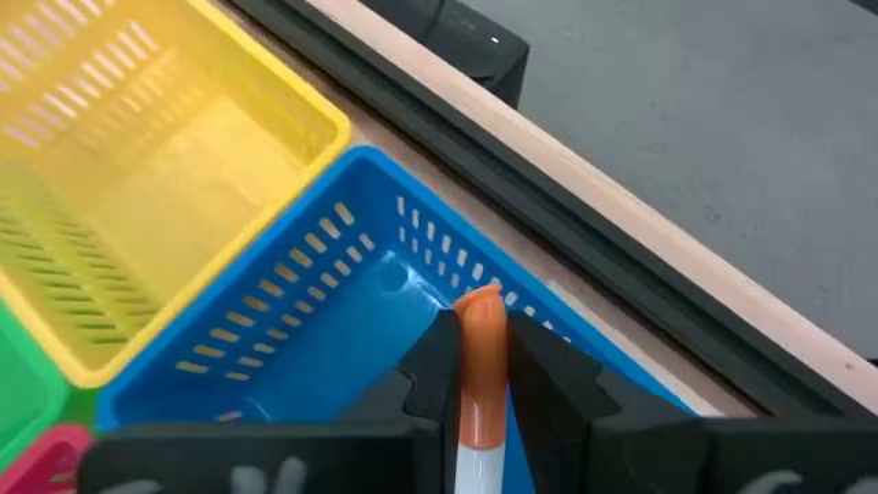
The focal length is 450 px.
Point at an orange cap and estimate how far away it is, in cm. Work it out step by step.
Position in the image: (480, 309)
Endpoints: (479, 289), (485, 448)
Span in the image = √((485 − 479)² + (448 − 289)²) = 159 px
True span ≈ 3.7 cm
Distance = focal length × true span / span in the image = 450 × 3.7 / 159 = 10.5 cm
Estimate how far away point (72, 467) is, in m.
0.131
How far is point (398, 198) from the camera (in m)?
0.150
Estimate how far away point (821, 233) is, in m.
1.030
